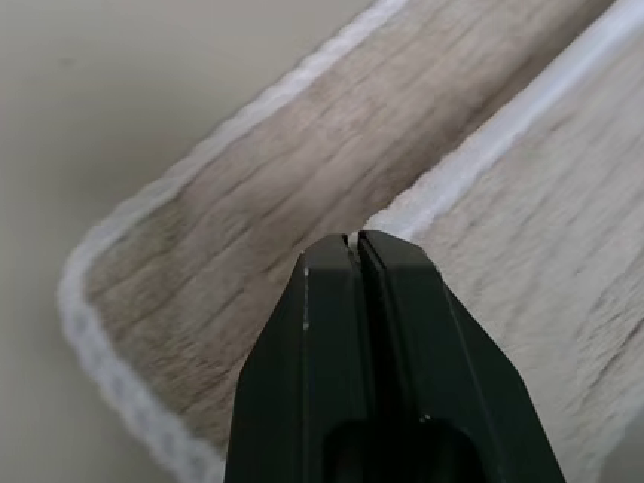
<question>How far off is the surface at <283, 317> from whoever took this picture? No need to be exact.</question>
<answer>Around 7 cm.</answer>
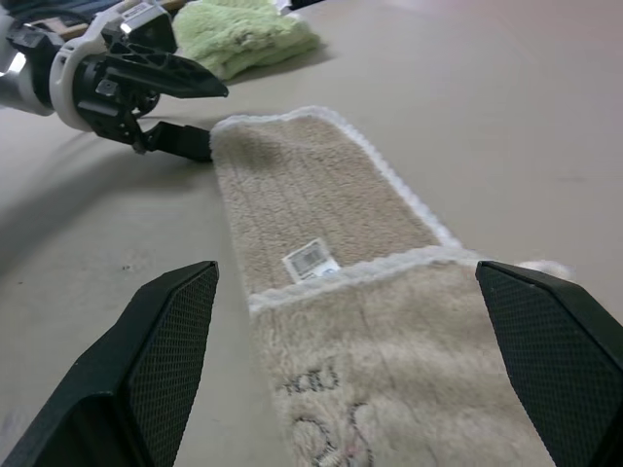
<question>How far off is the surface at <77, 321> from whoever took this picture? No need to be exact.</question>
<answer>Around 21 cm.</answer>
